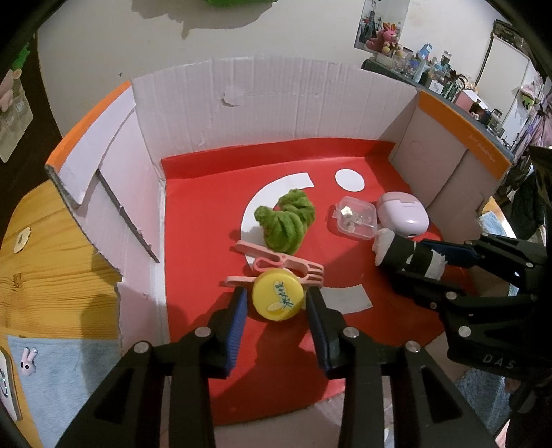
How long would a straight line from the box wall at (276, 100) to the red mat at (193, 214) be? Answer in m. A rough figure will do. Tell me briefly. roughly 0.12 metres
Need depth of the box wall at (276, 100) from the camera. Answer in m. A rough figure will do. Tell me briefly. Estimated at 0.15 metres.
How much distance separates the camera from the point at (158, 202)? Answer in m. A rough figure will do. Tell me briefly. Somewhere near 0.16 metres.
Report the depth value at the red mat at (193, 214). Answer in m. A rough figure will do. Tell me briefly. Looks like 0.17 metres.
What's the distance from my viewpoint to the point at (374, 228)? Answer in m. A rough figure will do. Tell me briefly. Roughly 0.16 metres from the viewpoint.
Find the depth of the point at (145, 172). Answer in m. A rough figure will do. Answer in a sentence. It's 0.14 metres away.
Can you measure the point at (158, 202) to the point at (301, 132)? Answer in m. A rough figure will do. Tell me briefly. ~0.15 metres
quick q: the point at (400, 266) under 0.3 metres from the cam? Yep.
